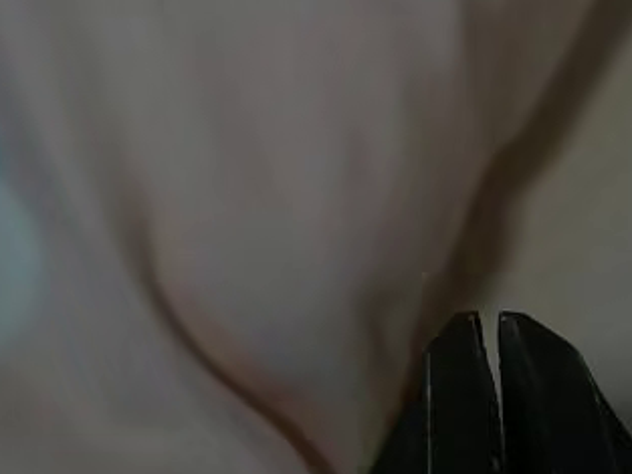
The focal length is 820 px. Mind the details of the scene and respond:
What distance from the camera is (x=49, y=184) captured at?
4.77 inches

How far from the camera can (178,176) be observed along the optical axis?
11.4 centimetres

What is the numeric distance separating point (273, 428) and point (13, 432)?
0.124 ft

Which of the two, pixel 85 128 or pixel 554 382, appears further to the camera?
pixel 85 128

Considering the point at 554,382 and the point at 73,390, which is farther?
the point at 73,390

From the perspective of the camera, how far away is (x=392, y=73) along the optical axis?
118 mm

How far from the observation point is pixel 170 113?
11.6cm

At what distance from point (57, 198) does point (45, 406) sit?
29 millimetres

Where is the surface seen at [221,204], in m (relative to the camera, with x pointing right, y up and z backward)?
(-0.012, 0.004, -0.112)

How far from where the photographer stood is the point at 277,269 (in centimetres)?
10.9

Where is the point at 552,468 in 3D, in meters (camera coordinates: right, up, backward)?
(0.022, -0.021, -0.074)

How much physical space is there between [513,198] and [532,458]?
0.455ft

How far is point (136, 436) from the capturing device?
11.2 cm

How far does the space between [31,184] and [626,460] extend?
89 mm

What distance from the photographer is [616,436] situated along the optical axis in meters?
0.079

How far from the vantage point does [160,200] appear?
0.114 m

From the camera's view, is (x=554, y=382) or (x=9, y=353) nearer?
(x=554, y=382)

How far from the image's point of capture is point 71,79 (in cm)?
12.2

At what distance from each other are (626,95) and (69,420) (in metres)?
0.158

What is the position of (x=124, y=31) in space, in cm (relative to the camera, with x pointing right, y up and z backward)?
(-2.7, 3.0, -12.2)

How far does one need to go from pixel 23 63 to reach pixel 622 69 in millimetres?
152
